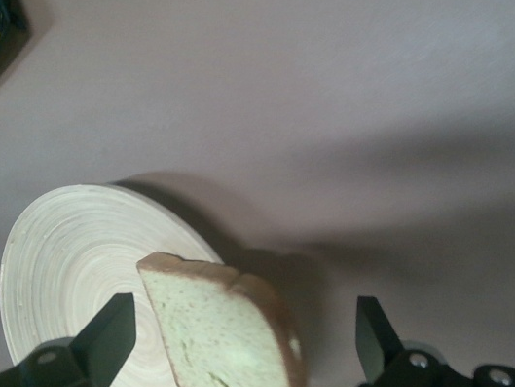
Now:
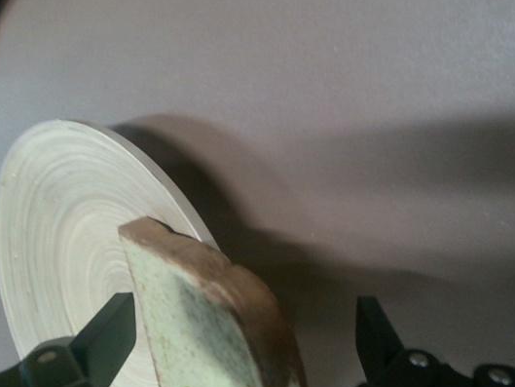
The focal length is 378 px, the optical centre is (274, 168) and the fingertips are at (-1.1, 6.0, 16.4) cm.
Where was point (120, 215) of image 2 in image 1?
[129, 254]
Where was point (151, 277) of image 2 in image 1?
[174, 295]
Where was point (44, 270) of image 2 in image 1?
[49, 313]
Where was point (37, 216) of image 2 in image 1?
[44, 266]
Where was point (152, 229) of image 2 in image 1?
[167, 260]
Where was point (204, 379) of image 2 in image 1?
[228, 357]
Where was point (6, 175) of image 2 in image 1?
[16, 233]
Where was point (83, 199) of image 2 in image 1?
[92, 245]
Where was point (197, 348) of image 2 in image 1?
[221, 335]
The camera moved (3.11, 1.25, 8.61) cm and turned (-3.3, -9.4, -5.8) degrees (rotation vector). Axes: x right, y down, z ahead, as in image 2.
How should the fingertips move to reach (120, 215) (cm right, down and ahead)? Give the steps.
Match in image 1: (129, 254)
Lens distortion: small
Corrected for the turn = (129, 254) rotated by (3.3, 9.4, 5.8) degrees = (191, 217)
Parallax in x = 191 - 120 = 71 px
Pixels from centre = 191 - 274 = -83 px
Depth = (focal length * move right - pixels from centre * move ahead) / parallax = (378 * 3.11 - (-83) * 8.61) / 71 = (1175.58 - (-714.63)) / 71 = 1890.21 / 71 = 26.6 cm
Right of the camera = (x - centre x) * depth / focal length = (120 - 274) * 26.6 / 378 = -10.8 cm
Down from the camera = (y - centre y) * depth / focal length = (215 - 168) * 26.6 / 378 = 3.3 cm
Offset = (right, down, depth) - fingertips = (-10.8, 3.3, 26.6) - (-1.1, 6.0, 16.4) = (-9.7, -2.7, 10.2) cm
Between the fingers? no
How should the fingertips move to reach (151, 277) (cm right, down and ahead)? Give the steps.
Match in image 1: (174, 295)
Lens distortion: small
Corrected for the turn = (174, 295) rotated by (3.3, 9.4, 5.8) degrees = (229, 261)
Parallax in x = 229 - 151 = 78 px
Pixels from centre = 229 - 274 = -45 px
Depth = (focal length * move right - pixels from centre * move ahead) / parallax = (378 * 3.11 - (-45) * 8.61) / 78 = (1175.58 - (-387.45)) / 78 = 1563.03 / 78 = 20.0 cm
Right of the camera = (x - centre x) * depth / focal length = (151 - 274) * 20.0 / 378 = -6.5 cm
Down from the camera = (y - centre y) * depth / focal length = (277 - 168) * 20.0 / 378 = 5.8 cm
Offset = (right, down, depth) - fingertips = (-6.5, 5.8, 20.0) - (-1.1, 6.0, 16.4) = (-5.4, -0.2, 3.6) cm
Between the fingers? no
